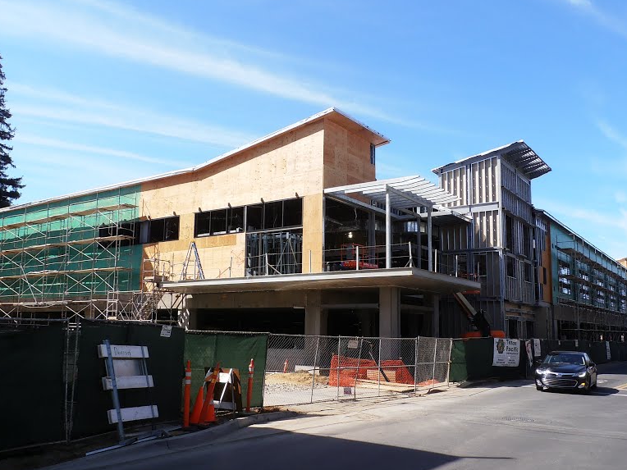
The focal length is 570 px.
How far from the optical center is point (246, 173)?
30.0 m

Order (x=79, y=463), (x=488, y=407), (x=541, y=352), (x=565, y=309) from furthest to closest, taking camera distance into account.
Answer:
(x=565, y=309) > (x=541, y=352) > (x=488, y=407) > (x=79, y=463)

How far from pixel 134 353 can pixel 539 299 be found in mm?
34544

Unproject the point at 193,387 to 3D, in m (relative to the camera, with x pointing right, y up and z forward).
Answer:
(-2.58, -3.28, 12.03)

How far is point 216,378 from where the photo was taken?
11489 mm

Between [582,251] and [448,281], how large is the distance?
34376 millimetres

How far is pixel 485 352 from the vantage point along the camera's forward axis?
24.3 m

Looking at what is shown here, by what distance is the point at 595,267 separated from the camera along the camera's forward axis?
5913 cm

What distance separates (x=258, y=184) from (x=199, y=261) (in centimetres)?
526

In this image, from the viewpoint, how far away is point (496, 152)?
3576 cm

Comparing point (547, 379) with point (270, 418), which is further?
point (547, 379)

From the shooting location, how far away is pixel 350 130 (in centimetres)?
2911

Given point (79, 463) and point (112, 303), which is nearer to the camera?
point (79, 463)

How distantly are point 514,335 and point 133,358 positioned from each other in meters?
29.8

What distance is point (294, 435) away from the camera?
10795 millimetres

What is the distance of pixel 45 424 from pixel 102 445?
960 mm

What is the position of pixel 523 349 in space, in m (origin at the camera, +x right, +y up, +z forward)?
(10.33, -5.63, 27.77)

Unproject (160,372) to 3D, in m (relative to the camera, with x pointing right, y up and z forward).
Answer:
(-2.95, -2.66, 10.78)

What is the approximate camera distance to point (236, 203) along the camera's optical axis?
1181 inches

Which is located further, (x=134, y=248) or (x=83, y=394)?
(x=134, y=248)

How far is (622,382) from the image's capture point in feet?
81.7

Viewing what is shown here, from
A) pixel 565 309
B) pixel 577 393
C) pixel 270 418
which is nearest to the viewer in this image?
pixel 270 418

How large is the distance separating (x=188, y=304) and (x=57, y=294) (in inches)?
401
